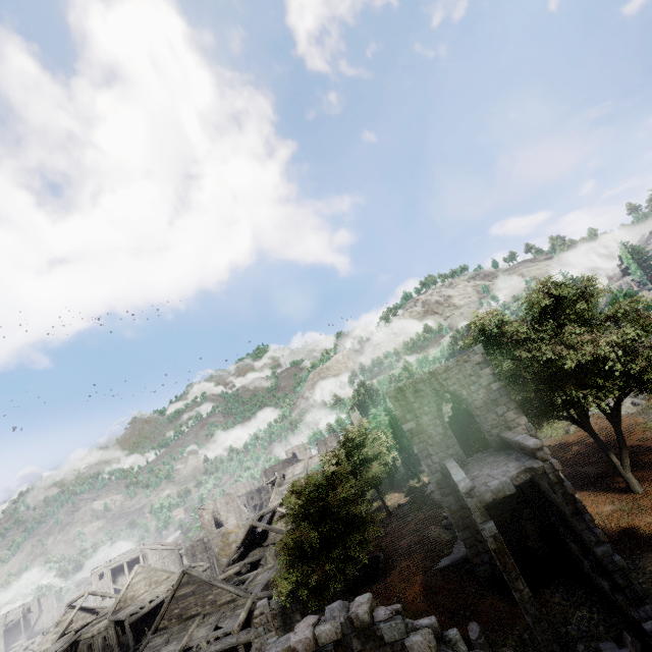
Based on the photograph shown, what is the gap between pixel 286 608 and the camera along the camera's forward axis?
55.9 ft

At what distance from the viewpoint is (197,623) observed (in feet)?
71.5

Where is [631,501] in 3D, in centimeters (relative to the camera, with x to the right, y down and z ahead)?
(1537, 885, 1642)

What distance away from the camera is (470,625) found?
1323 cm

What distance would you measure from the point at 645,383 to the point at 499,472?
32.2 ft

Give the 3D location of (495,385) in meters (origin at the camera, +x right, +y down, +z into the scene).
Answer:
(9.35, 3.28, 17.97)

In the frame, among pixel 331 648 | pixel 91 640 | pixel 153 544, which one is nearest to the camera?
pixel 331 648

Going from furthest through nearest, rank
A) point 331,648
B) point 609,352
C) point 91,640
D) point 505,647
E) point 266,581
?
point 91,640 > point 266,581 > point 609,352 > point 505,647 > point 331,648

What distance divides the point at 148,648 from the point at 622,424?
36464 millimetres

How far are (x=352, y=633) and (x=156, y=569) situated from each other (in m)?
43.3

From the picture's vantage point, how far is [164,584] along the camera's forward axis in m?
38.6

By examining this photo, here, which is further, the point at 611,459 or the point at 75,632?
the point at 75,632

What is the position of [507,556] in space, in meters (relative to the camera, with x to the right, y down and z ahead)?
(6.68, 8.48, 11.98)

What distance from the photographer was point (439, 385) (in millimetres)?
18734

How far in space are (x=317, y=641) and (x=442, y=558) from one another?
47.7 ft

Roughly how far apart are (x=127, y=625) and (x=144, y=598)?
384 centimetres

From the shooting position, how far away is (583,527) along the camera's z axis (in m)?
12.0

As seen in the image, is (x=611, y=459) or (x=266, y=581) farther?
(x=266, y=581)

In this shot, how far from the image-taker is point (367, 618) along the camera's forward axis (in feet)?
25.3

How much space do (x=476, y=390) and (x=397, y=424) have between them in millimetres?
19511

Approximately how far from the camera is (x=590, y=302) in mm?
17281

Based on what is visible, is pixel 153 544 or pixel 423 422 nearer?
pixel 423 422

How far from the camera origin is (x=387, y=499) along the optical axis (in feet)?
127
